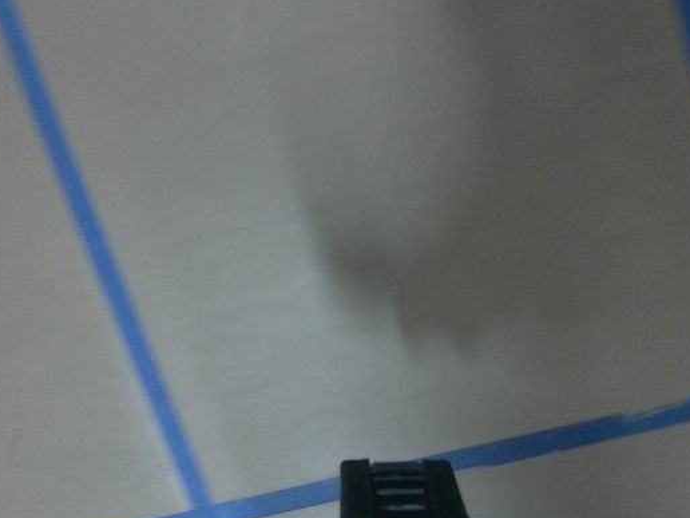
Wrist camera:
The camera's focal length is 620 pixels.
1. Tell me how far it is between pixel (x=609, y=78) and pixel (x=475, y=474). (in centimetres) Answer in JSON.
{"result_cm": 15.8}
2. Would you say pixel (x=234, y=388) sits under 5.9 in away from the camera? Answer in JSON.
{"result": false}
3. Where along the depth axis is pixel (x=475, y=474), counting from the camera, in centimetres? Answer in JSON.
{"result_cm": 24.6}
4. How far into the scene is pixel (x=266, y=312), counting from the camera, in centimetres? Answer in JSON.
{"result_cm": 24.5}
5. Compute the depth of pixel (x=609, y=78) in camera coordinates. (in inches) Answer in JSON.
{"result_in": 8.8}
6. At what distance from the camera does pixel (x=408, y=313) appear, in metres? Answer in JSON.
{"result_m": 0.240}
